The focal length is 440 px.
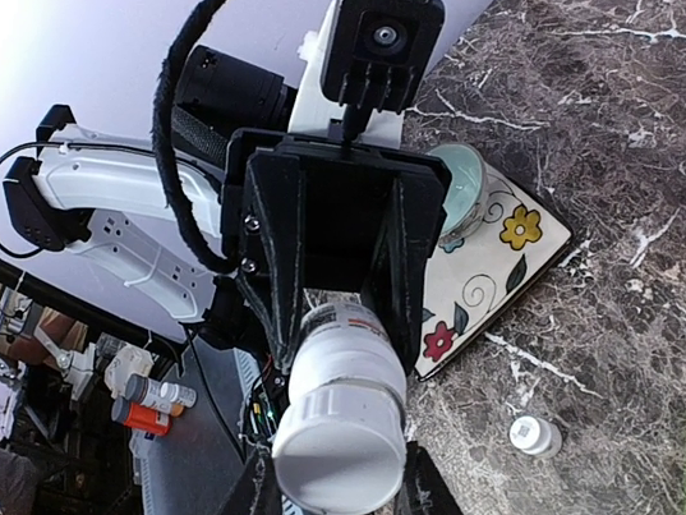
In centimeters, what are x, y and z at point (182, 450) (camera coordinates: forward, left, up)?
(68.7, 28.2, -34.1)

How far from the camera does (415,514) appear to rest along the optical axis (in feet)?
0.24

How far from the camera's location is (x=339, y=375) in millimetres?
103

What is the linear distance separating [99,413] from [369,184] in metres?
3.67

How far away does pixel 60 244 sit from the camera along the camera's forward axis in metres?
0.36

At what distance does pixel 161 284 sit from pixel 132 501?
561mm

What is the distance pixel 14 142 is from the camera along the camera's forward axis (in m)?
0.54

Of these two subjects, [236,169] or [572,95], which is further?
[572,95]

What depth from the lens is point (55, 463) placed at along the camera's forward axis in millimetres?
2493

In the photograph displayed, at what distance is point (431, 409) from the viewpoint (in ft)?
1.35

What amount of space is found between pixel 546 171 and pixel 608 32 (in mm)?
225

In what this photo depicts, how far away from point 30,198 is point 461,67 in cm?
60.2

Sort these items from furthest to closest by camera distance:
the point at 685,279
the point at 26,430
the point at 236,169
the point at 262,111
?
the point at 26,430 → the point at 685,279 → the point at 262,111 → the point at 236,169

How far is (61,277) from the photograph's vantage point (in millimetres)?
685

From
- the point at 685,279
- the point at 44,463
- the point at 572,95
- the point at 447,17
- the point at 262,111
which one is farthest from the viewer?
the point at 44,463

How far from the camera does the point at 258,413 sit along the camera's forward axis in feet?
1.94

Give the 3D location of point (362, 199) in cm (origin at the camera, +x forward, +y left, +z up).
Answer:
(18.1, -0.8, 2.4)

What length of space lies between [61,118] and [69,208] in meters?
0.09

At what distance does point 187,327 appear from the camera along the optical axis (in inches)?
21.60

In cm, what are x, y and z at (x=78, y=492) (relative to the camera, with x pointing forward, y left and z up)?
(252.5, 195.0, -176.3)

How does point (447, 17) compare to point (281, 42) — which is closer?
point (281, 42)

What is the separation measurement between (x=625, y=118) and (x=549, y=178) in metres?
0.11

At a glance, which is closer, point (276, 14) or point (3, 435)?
point (276, 14)
